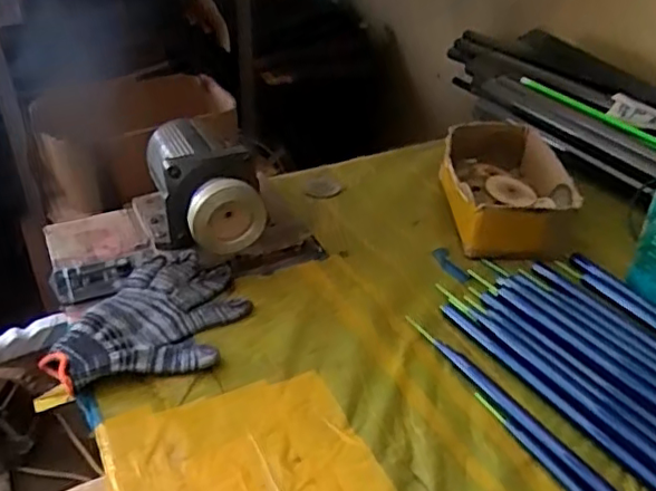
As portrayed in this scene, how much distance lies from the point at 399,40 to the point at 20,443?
3.681 feet

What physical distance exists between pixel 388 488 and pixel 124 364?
0.763ft

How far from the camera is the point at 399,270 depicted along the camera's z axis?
66.3 centimetres

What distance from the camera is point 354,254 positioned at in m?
0.682

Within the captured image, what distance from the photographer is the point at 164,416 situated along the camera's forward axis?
0.506 meters

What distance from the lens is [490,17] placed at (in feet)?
4.395

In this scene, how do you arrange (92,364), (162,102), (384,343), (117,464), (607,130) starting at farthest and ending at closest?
(162,102)
(607,130)
(384,343)
(92,364)
(117,464)

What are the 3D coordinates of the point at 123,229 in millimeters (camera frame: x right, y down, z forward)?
(-228, -18, 721)

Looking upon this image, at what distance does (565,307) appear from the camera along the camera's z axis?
24.04 inches

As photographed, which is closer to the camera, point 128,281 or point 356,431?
point 356,431

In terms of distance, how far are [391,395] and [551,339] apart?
16.1 centimetres

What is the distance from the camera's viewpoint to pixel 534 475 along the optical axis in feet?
1.550

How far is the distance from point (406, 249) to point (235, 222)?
186 mm

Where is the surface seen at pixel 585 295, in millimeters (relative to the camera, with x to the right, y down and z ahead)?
(251, 48, 633)

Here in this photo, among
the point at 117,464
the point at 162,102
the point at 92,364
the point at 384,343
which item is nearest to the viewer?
the point at 117,464

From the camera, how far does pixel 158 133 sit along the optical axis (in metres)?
0.682

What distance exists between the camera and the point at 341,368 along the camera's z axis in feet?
1.803

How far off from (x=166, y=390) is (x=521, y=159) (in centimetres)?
51.5

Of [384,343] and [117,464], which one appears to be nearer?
[117,464]

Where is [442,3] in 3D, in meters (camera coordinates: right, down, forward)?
(0.239, -0.504, 1.352)

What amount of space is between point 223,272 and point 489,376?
26.7 centimetres

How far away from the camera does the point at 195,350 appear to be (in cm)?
55.4

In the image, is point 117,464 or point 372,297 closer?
point 117,464
